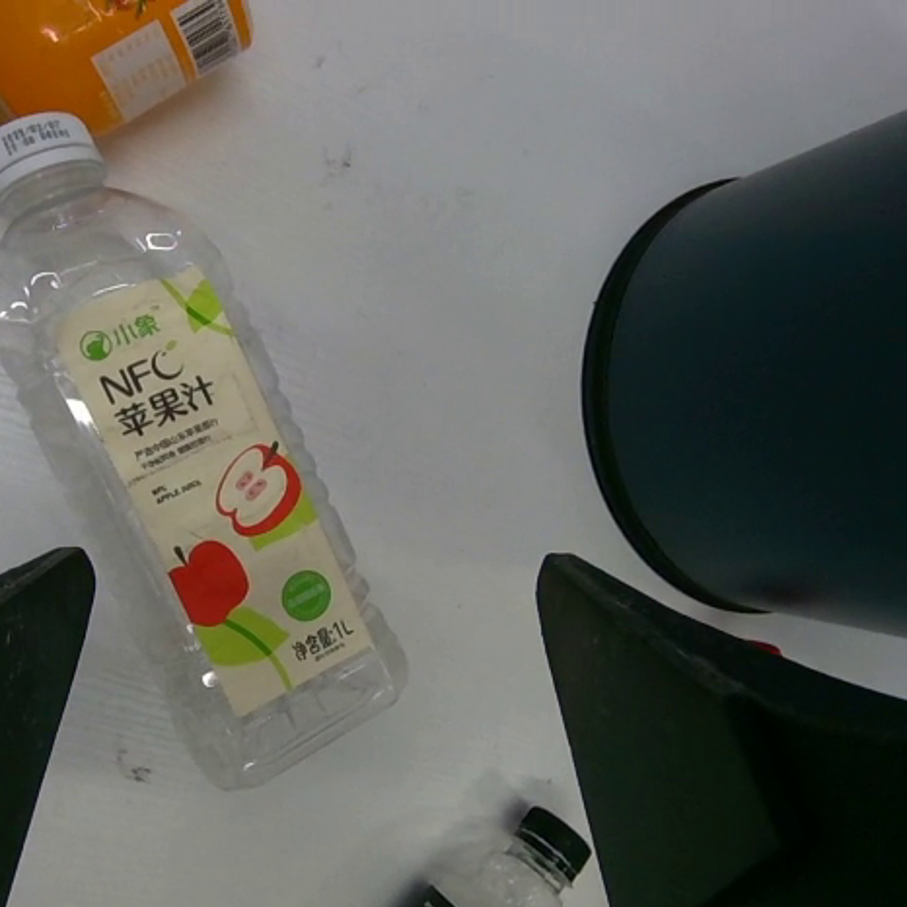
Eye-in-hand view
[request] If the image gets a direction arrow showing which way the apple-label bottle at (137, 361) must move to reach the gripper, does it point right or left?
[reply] right
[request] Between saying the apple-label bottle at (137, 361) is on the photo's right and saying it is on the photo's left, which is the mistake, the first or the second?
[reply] the first
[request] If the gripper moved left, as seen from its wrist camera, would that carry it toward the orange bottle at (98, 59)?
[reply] yes
